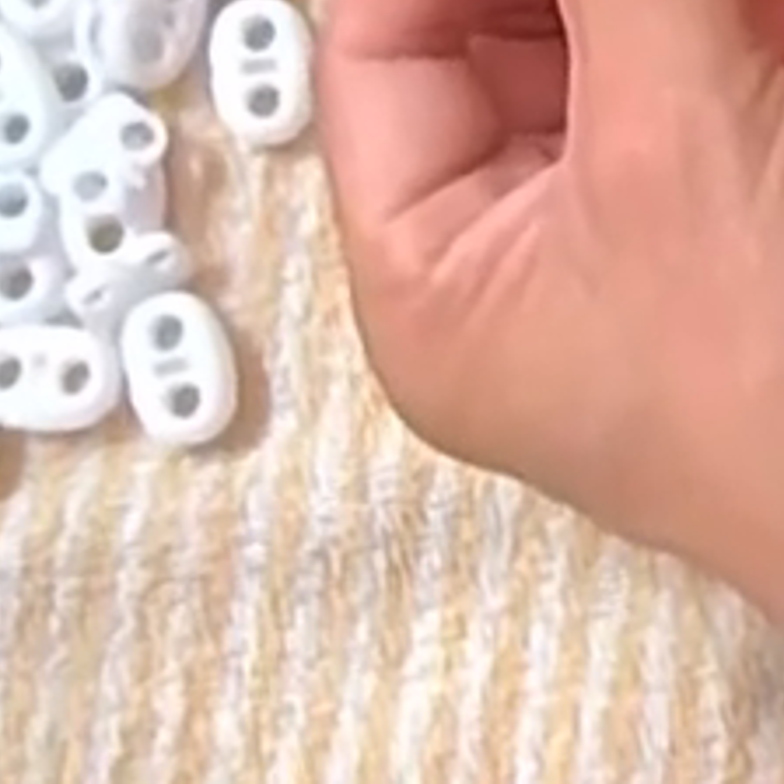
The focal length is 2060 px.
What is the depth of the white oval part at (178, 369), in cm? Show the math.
Endpoints: (182, 291), (182, 448)
True span: about 2.3 cm
Span in pixels = 448 - 291 = 157 px
Distance from the camera = focal length * true span / span in pixels = 2060 * 2.3 / 157 = 30.2 cm
